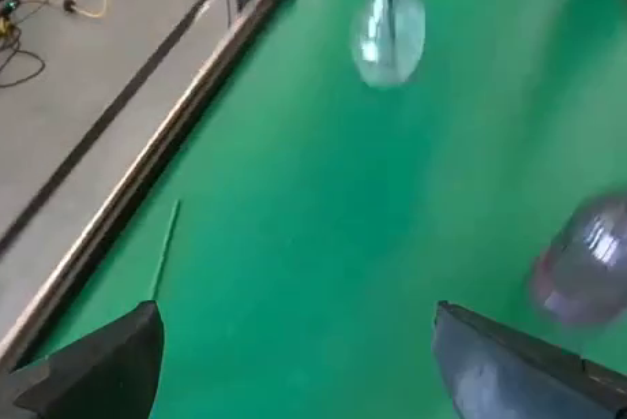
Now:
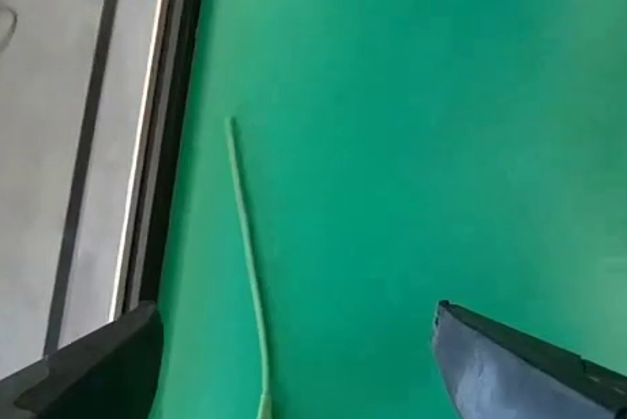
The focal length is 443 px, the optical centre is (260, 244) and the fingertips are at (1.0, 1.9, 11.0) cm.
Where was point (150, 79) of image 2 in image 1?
[142, 163]
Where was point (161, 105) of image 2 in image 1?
[136, 182]
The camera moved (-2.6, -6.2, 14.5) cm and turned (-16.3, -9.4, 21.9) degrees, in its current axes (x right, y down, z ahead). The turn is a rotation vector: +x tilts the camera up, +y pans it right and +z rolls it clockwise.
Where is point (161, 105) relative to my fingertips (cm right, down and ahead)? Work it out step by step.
In image 1: (136, 182)
Lens distortion: small, but the shift is too small to rely on once the turn is undone
Estimated depth ≈ 29.2 cm
Right of the camera = (x - centre x) · depth / focal length = (161 - 260) · 29.2 / 443 = -6.5 cm
Down from the camera = (y - centre y) · depth / focal length = (105 - 244) · 29.2 / 443 = -9.2 cm
Offset = (right, down, depth) - fingertips = (-6.5, -9.2, 29.2) - (1.0, 1.9, 11.0) = (-7.5, -11.1, 18.2) cm
Between the fingers? no
